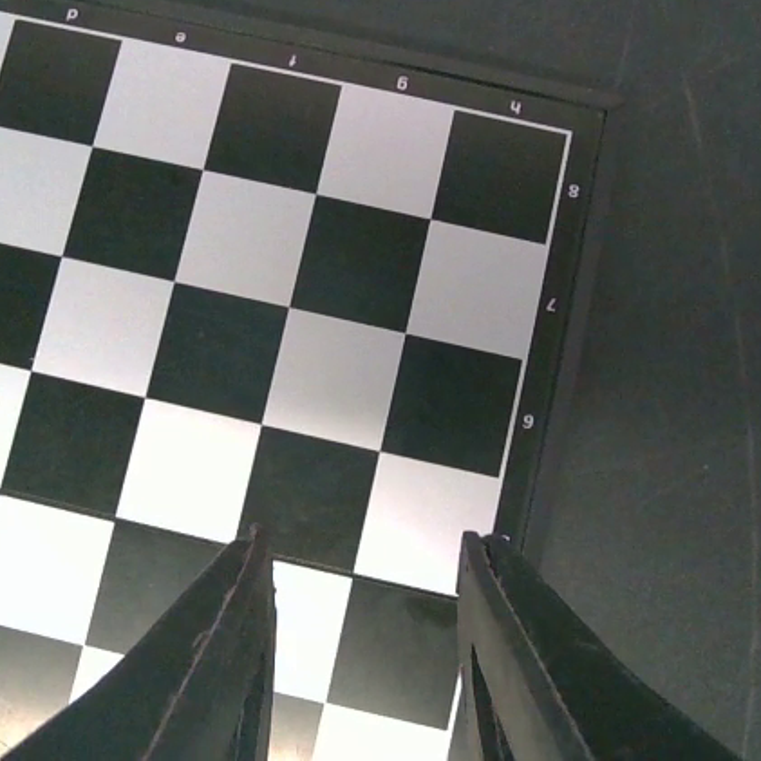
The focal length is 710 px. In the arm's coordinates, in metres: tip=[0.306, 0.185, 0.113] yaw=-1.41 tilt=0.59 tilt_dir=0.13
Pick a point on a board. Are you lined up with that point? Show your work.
Board: pixel (143, 282)
Going straight down, the gripper lands at: (359, 503)
Offset right in the picture ≈ -0.057 m
Offset up in the picture ≈ 0.058 m
Picture right, in the arm's axes = (cos(yaw), sin(yaw)) = (cos(-1.41), sin(-1.41)) = (0.160, -0.987)
Picture up, in the arm's axes = (-sin(yaw), cos(yaw)) = (0.987, 0.160)
Move = offset right × picture right + offset up × picture up = -0.057 × (0.160, -0.987) + 0.058 × (0.987, 0.160) = (0.048, 0.066) m
Goal = tip + move = (0.306, 0.185) + (0.048, 0.066) = (0.354, 0.251) m
Distance to move = √(0.048² + 0.066²) = 0.082 m
Lined up (within 0.02 m)? 0.082 ≥ 0.02, so no
